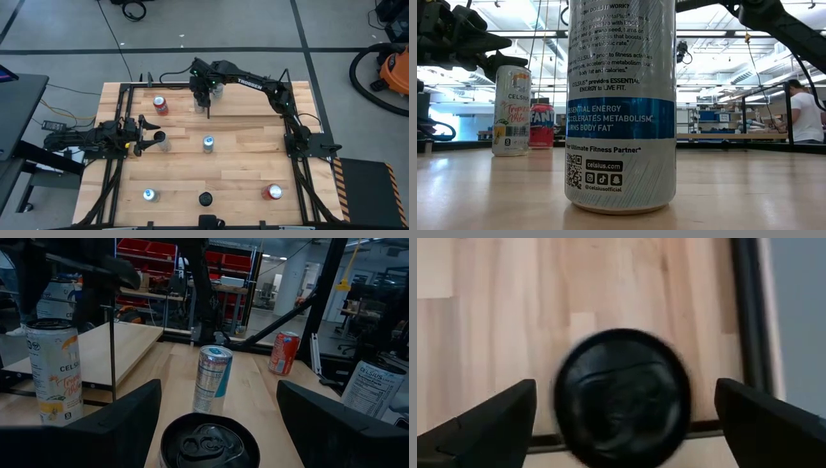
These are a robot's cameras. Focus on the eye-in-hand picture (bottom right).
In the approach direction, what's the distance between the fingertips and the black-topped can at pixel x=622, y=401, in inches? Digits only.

4.6

